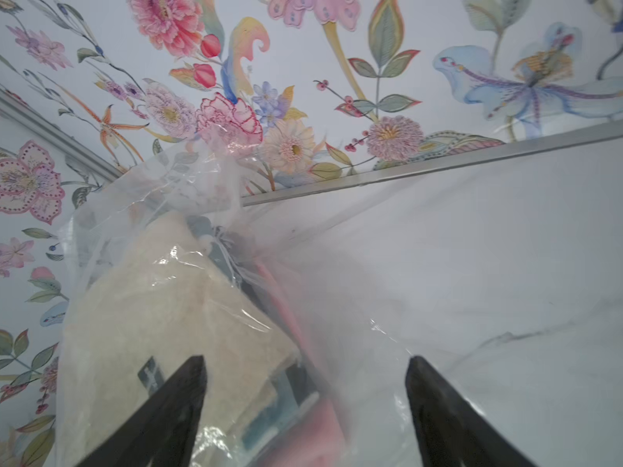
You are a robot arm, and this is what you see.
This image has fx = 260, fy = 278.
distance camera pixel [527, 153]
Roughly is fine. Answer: 14 inches
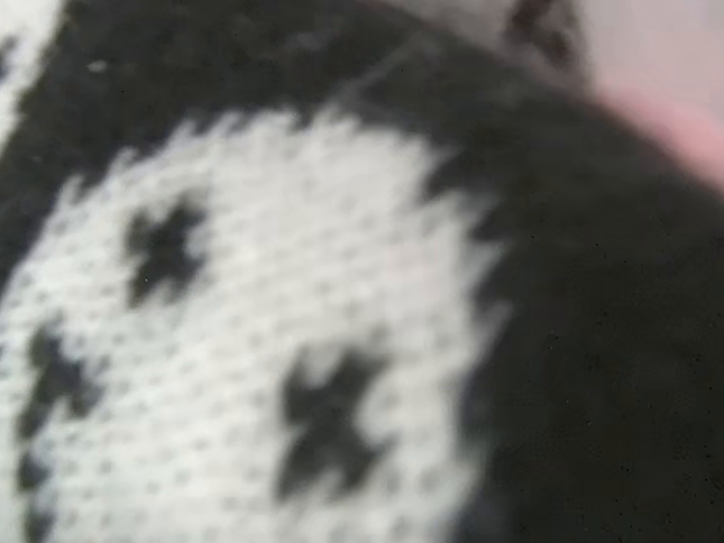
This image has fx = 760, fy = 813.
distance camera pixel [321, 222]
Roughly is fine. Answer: 3 inches
